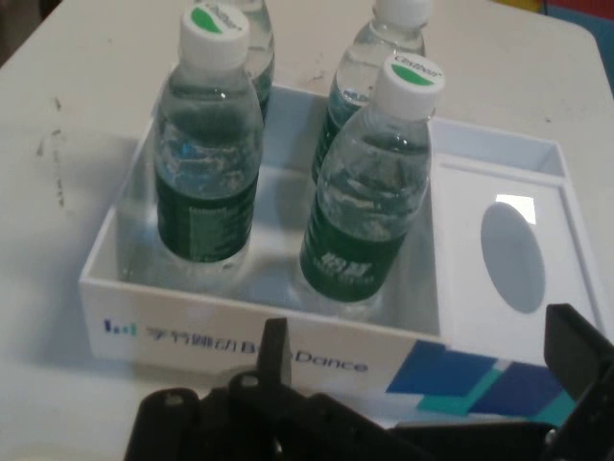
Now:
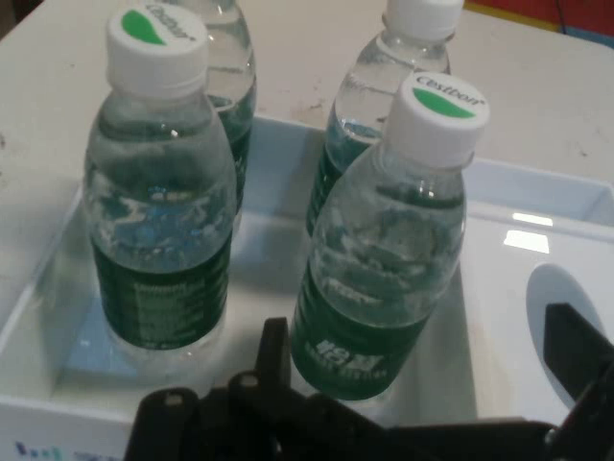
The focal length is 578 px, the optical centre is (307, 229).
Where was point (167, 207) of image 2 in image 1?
[216, 150]
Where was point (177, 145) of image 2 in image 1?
[224, 104]
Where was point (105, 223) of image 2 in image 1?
[171, 160]
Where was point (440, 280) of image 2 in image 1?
[413, 206]
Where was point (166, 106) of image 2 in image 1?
[220, 76]
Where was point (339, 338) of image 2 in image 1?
[338, 250]
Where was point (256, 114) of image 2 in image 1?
[273, 84]
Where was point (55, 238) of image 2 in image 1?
[126, 176]
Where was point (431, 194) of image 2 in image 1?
[405, 142]
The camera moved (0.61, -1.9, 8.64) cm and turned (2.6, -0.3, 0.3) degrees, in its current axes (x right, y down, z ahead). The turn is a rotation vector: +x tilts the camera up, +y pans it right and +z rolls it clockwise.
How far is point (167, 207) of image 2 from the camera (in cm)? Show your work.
Same point in image 1: (216, 150)
Lens distortion: small
Corrected for the turn = (216, 150) rotated by (-2.6, 0.3, -0.3) degrees = (219, 177)
Disparity in x = 219 − 167 = 52 px
Pixels from centre = 219 − 307 = -88 px
Depth = (focal length × move right − pixels from centre × move ahead) ÷ disparity = (578 × 0.61 − (-88) × 8.64) ÷ 52 = (352.58 − (-760.32)) ÷ 52 = 1112.9 ÷ 52 = 21.4 cm
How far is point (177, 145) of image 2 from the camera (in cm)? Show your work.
Same point in image 1: (224, 104)
Lens distortion: small
Corrected for the turn = (224, 104) rotated by (-2.6, 0.3, -0.3) degrees = (227, 132)
Disparity in x = 227 − 177 = 50 px
Pixels from centre = 227 − 307 = -80 px
Depth = (focal length × move right − pixels from centre × move ahead) ÷ disparity = (578 × 0.61 − (-80) × 8.64) ÷ 50 = (352.58 − (-691.2)) ÷ 50 = 1043.78 ÷ 50 = 20.9 cm
